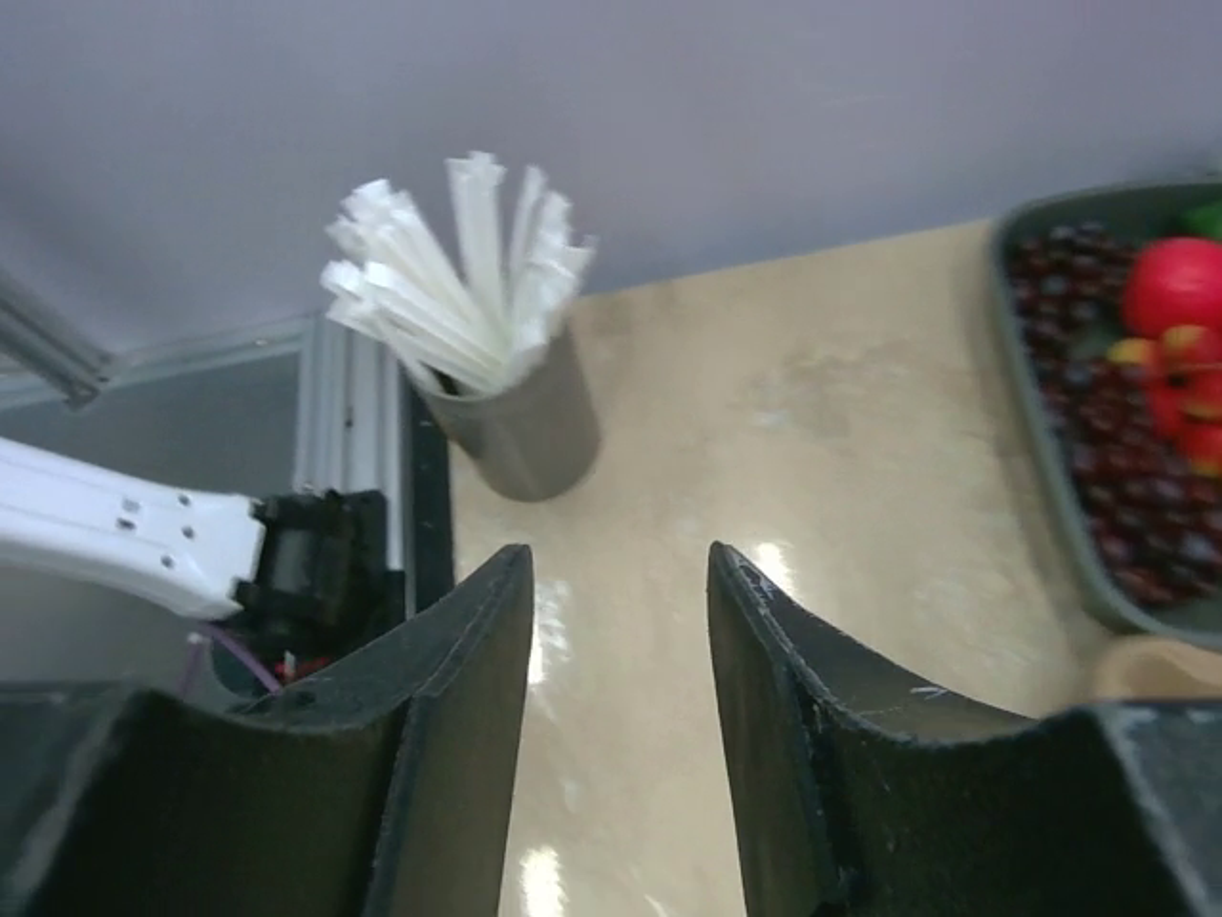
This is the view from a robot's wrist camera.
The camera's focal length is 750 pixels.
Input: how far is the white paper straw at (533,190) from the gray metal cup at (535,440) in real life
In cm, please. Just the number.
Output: 16.1
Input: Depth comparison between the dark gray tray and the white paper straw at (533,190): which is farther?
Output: dark gray tray
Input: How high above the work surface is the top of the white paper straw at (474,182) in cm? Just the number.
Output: 21.8
